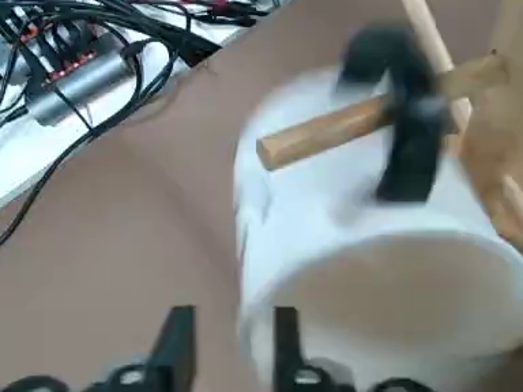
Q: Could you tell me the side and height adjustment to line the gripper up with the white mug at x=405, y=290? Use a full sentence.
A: Aiming the tool tip at the white mug without moving forward requires 2.3 in to the right and 0.0 in up.
